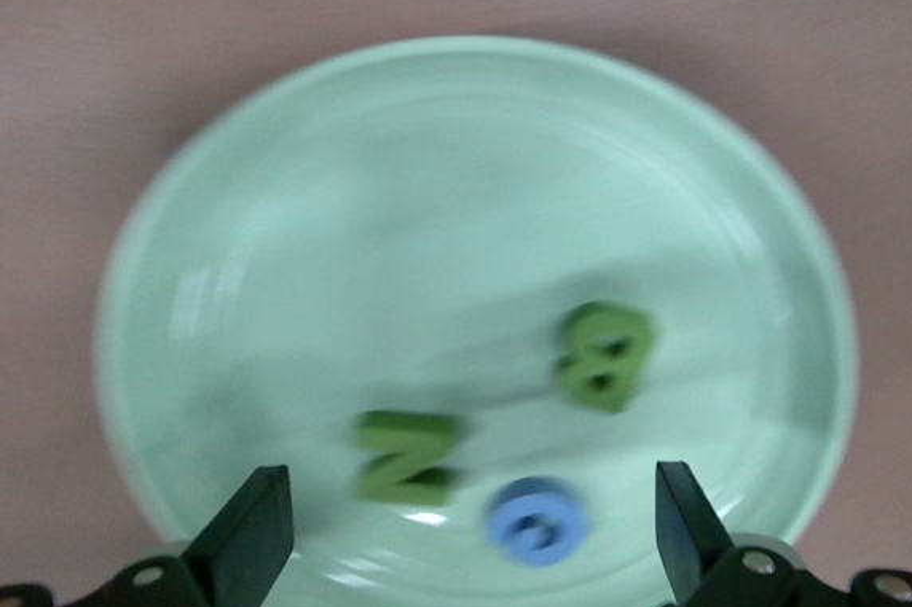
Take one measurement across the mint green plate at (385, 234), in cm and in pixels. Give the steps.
Actual size ≈ 19.1 cm
Edges: (98, 332), (853, 332)
Apparent size = 853 − 98 = 755 px
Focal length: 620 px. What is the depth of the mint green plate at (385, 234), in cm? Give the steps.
Depth = focal length × actual size ÷ apparent size = 620 × 19.1 ÷ 755 = 15.7 cm
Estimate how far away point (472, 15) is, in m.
0.155
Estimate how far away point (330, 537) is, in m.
0.204
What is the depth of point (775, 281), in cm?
16.6
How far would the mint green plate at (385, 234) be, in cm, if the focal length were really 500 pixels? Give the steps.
Depth = focal length × actual size ÷ apparent size = 500 × 19.1 ÷ 755 = 12.6 cm
